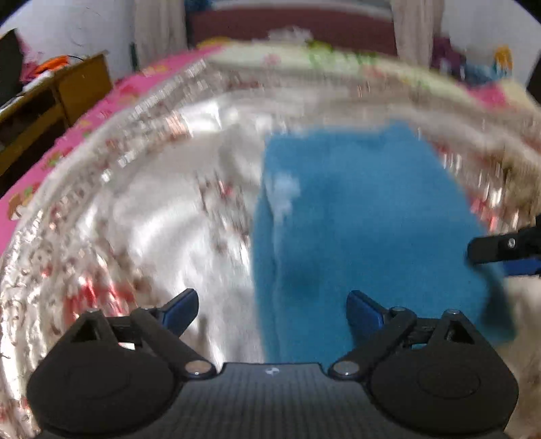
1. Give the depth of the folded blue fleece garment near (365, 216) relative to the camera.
6.8 inches
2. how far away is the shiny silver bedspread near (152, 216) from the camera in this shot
9.1 inches
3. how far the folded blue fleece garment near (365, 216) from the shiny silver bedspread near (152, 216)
7.7 inches
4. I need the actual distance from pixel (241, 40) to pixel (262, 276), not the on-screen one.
78.0 inches
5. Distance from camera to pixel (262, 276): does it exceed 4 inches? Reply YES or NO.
YES
